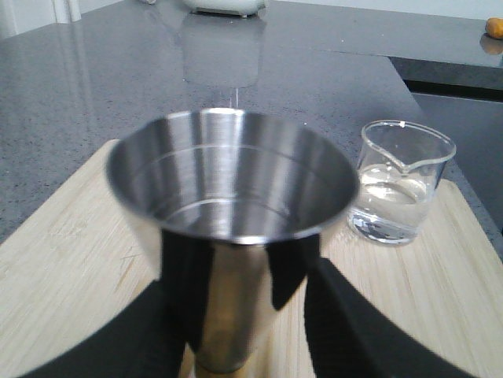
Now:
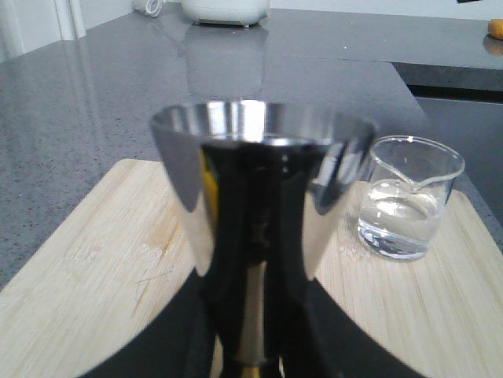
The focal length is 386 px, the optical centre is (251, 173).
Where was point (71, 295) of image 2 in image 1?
[54, 269]
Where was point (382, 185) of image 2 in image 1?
[372, 170]
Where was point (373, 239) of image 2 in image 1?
[363, 224]
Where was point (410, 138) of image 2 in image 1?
[402, 123]
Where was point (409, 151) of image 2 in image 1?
[401, 136]
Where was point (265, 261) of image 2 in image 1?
moved
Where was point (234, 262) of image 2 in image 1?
on the gripper
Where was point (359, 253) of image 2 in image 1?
[347, 237]
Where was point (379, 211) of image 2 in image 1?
[369, 196]
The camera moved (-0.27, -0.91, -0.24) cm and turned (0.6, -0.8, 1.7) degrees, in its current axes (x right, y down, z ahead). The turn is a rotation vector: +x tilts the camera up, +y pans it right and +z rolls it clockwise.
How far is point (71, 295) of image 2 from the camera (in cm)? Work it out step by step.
Match in image 1: (54, 269)
Lens distortion: small
Without the rotation = (54, 269) rotated by (-0.6, 0.8, -1.7) degrees = (63, 278)
Shift in y = 278 − 295 = -17 px
Pixels from centre = 278 − 173 = 105 px
Depth = (focal length × move down − pixels from centre × move ahead) / shift = (386 × (-0.91) − 105 × (-0.24)) / (-17) = (-351.26 − (-25.2)) / (-17) = -326.06 / (-17) = 19.2 cm
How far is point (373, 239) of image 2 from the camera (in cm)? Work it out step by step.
Match in image 1: (363, 224)
Lens distortion: small
Without the rotation = (363, 224) rotated by (-0.6, 0.8, -1.7) degrees = (371, 225)
Shift in y = 225 − 239 = -14 px
Pixels from centre = 225 − 173 = 52 px
Depth = (focal length × move down − pixels from centre × move ahead) / shift = (386 × (-0.91) − 52 × (-0.24)) / (-14) = (-351.26 − (-12.48)) / (-14) = -338.78 / (-14) = 24.2 cm
